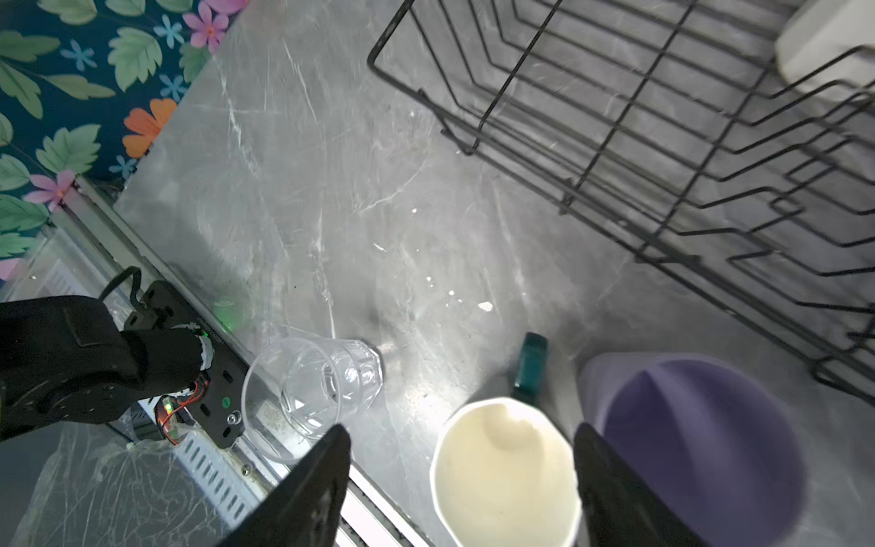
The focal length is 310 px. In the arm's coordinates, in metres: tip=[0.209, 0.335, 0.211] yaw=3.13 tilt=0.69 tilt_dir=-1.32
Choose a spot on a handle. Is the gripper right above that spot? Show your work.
Handle: pixel (533, 354)
Where the gripper would land: (497, 368)
Error right in the picture ≈ 0.029 m
Error up in the picture ≈ 0.019 m
Picture right, in the arm's axes = (cos(yaw), sin(yaw)) = (cos(3.13), sin(3.13)) = (-1.000, 0.012)
Picture up, in the arm's axes = (-sin(yaw), cos(yaw)) = (-0.012, -1.000)
Move = error right * picture right + error up * picture up = 0.029 * (-1.000, 0.012) + 0.019 * (-0.012, -1.000) = (-0.029, -0.019) m
Goal = tip + move = (0.209, 0.335) + (-0.029, -0.019) = (0.180, 0.316) m
Distance to move = sqrt((-0.029)^2 + (-0.019)^2) = 0.035 m
Lined up (within 0.02 m)? 0.035 >= 0.02, so no
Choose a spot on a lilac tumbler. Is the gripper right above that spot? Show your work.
Lilac tumbler: pixel (691, 422)
Where the gripper would land: (497, 368)
Error right in the picture ≈ 0.129 m
Error up in the picture ≈ -0.023 m
Picture right, in the arm's axes = (cos(yaw), sin(yaw)) = (cos(3.13), sin(3.13)) = (-1.000, 0.012)
Picture up, in the arm's axes = (-sin(yaw), cos(yaw)) = (-0.012, -1.000)
Move = error right * picture right + error up * picture up = 0.129 * (-1.000, 0.012) + (-0.023) * (-0.012, -1.000) = (-0.129, 0.025) m
Goal = tip + move = (0.209, 0.335) + (-0.129, 0.025) = (0.080, 0.360) m
Distance to move = sqrt((-0.129)^2 + 0.025^2) = 0.131 m
Lined up (within 0.02 m)? 0.131 >= 0.02, so no
